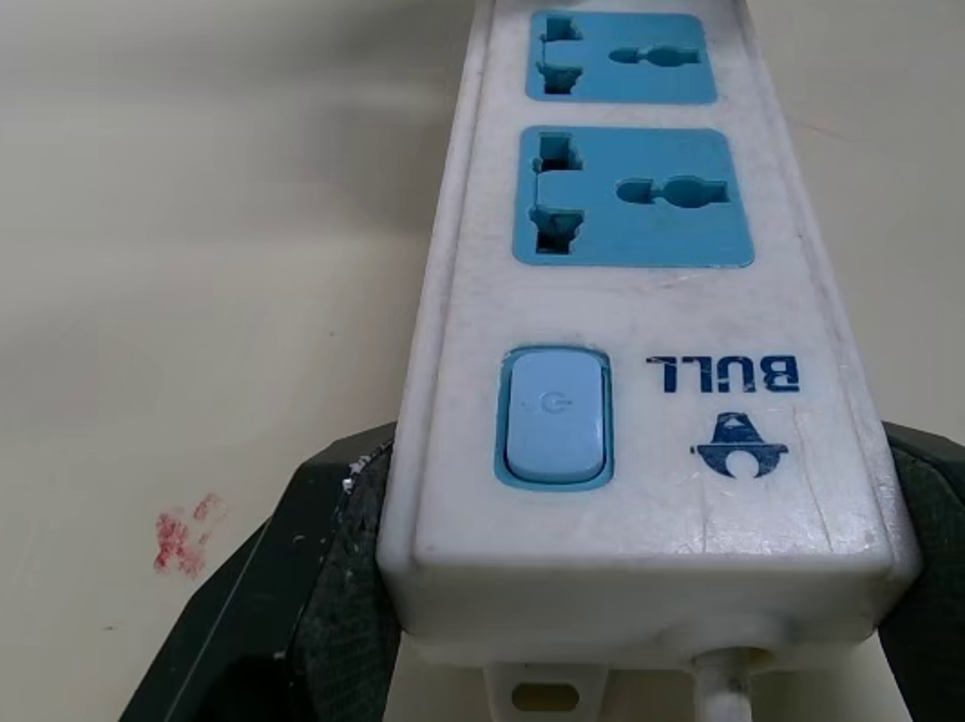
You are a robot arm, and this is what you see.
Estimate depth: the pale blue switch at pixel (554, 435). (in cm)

7.8

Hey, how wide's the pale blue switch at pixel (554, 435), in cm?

1.1

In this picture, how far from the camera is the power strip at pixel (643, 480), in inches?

3.0

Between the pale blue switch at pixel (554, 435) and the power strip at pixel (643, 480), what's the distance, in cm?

1.1

